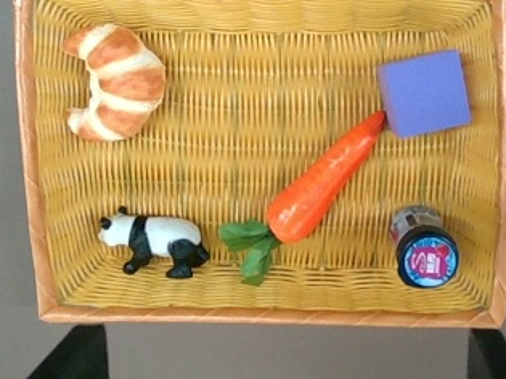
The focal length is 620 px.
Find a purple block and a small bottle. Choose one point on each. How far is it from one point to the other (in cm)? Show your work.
Purple block: pixel (423, 87), depth ≈ 49.7 cm
Small bottle: pixel (426, 251), depth ≈ 48.5 cm
Gap across the image ≈ 12.8 cm
Depth gap = 49.7 − 48.5 = 1.2 cm
Total distance = √(gap across the image² + depth gap²) = √(12.8² + 1.2²) = 12.9 cm
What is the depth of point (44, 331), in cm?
58.7
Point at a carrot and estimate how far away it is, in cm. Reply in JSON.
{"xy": [297, 211], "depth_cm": 52.8}
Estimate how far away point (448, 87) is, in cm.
49.7
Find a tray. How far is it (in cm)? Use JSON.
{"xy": [269, 60], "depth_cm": 55.7}
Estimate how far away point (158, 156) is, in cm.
56.5
